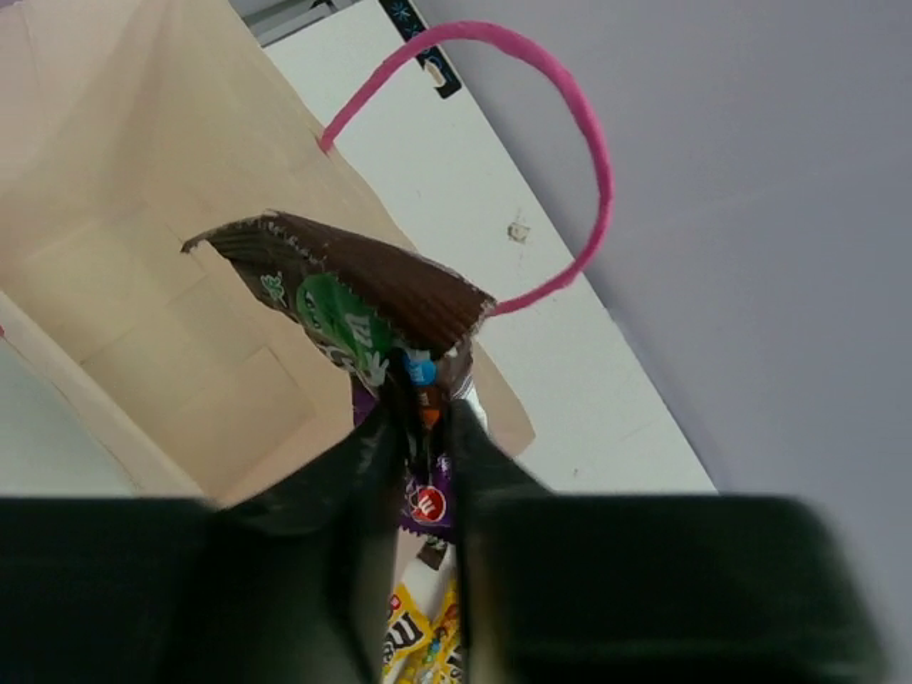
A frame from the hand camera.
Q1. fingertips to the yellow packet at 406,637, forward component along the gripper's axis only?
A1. 20 mm.

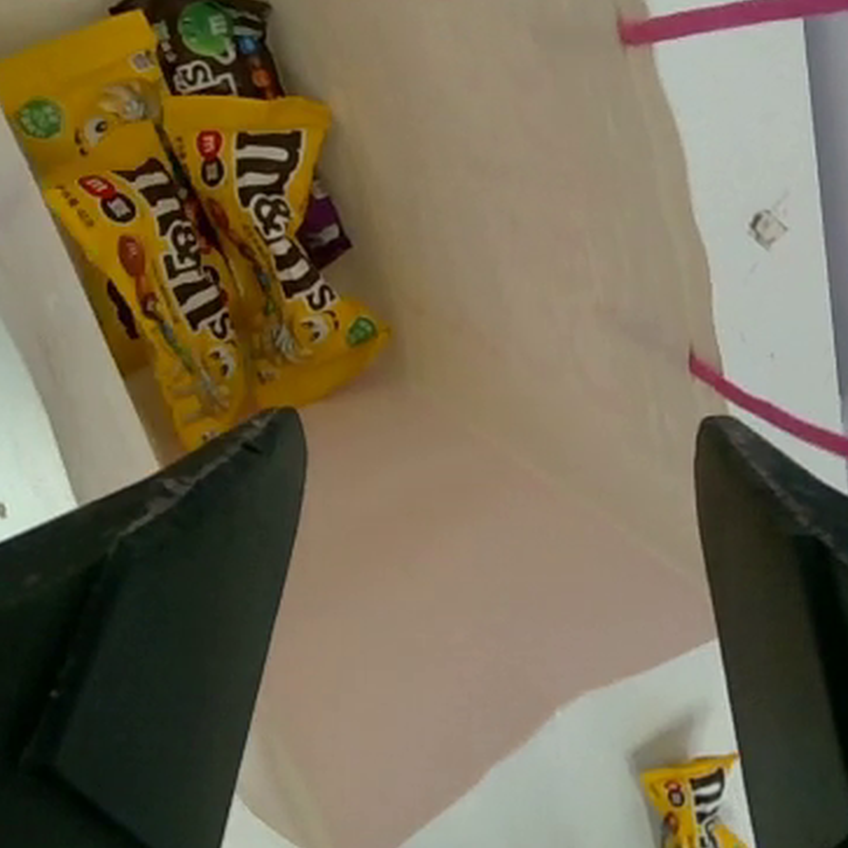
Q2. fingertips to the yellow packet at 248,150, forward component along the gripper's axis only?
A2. 198 mm.

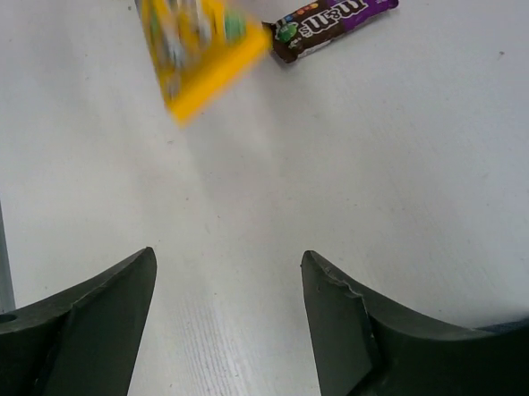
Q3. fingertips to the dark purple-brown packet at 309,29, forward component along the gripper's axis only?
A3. 292 mm.

